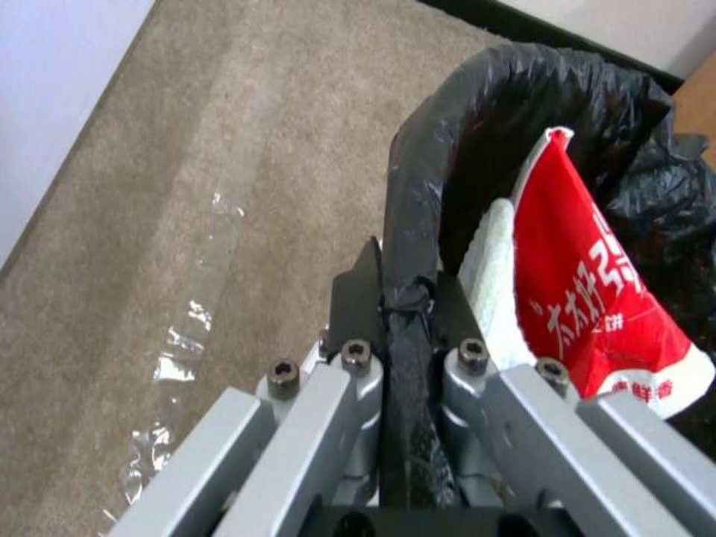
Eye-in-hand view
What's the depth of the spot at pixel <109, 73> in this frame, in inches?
about 21.6 inches
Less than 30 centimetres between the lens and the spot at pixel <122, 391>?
nope
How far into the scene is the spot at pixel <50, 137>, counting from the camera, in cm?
about 46.5 centimetres
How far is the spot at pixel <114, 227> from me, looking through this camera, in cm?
about 49.8 centimetres
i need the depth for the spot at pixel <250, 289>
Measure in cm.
about 50.9 centimetres
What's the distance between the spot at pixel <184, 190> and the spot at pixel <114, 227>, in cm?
about 9.8 centimetres
